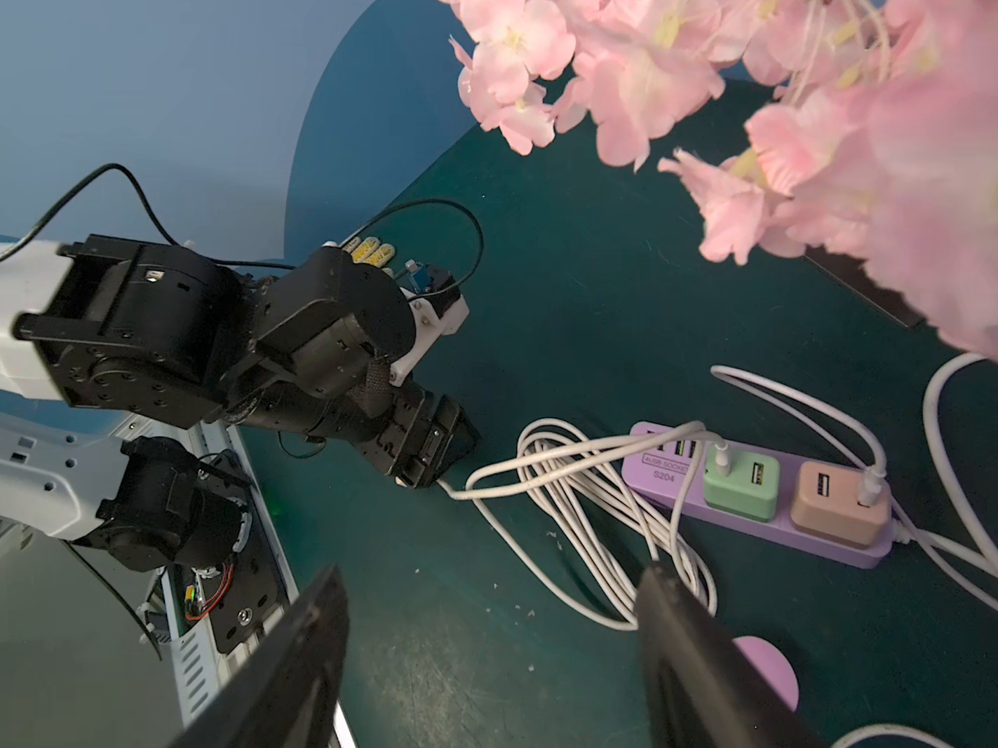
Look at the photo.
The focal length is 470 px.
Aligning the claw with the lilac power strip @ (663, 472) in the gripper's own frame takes 0.128 m right and 0.159 m down.
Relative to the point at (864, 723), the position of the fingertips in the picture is higher.
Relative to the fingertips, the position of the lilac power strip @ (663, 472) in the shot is higher.
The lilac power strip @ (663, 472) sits 0.352 m from the camera.
